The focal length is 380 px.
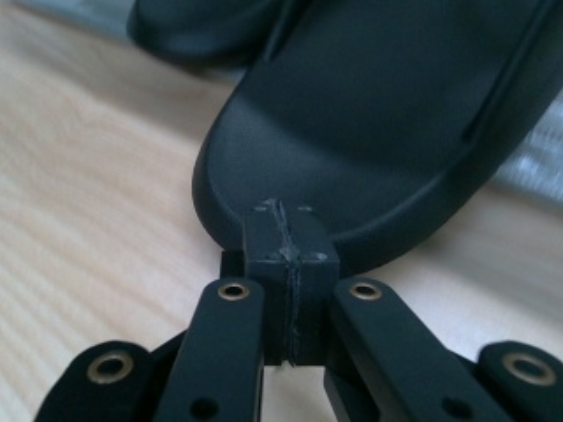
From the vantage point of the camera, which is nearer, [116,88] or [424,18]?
[424,18]

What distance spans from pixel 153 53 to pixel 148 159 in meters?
0.050

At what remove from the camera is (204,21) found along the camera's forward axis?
16.5 cm

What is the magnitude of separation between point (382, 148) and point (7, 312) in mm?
156

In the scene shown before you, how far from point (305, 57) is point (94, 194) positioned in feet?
0.369

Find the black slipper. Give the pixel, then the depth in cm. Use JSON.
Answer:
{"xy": [402, 123], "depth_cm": 13.7}

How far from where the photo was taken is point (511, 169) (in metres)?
0.147

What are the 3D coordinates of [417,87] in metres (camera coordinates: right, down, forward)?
(0.048, -0.044, 0.140)

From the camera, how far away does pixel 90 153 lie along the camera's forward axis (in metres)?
0.183

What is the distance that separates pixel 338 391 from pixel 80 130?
0.603ft

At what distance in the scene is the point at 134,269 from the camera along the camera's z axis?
0.148 metres

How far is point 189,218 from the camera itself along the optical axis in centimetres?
15.7

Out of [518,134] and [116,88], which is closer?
[518,134]

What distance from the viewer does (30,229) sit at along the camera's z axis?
6.42 inches

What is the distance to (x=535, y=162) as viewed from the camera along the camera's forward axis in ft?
0.488

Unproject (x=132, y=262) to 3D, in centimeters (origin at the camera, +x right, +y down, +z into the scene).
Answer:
(-6.0, 2.1, 15.0)

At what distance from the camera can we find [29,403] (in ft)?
0.412

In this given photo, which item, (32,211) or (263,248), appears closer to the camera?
(263,248)
